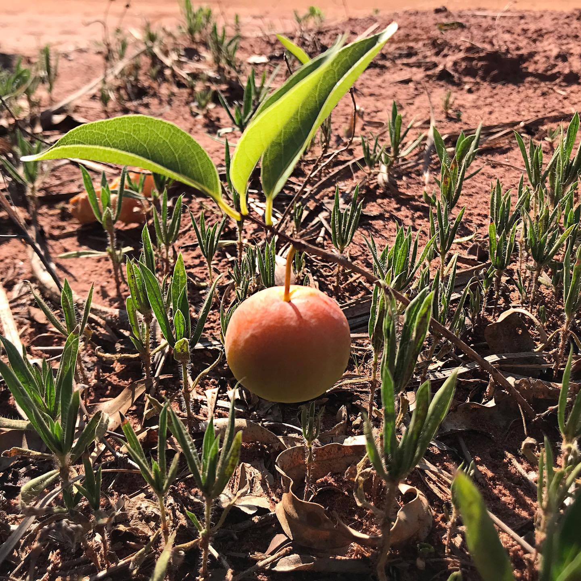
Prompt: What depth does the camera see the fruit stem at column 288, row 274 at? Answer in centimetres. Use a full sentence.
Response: The z-distance from the camera to the fruit stem at column 288, row 274 is 26.1 cm.

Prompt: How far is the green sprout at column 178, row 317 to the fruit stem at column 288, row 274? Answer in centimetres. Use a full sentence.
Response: The direct distance between the green sprout at column 178, row 317 and the fruit stem at column 288, row 274 works out to 4.8 cm.

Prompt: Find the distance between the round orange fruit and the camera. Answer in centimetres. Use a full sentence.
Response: The camera is separated from the round orange fruit by 26.7 cm.

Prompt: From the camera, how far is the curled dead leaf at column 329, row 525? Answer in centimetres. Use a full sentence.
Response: From the look of it, the curled dead leaf at column 329, row 525 is 27.7 cm from the camera.

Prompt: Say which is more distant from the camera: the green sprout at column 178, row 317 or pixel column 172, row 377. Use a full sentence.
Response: Between the green sprout at column 178, row 317 and pixel column 172, row 377, the greater distance from the camera belongs to pixel column 172, row 377.

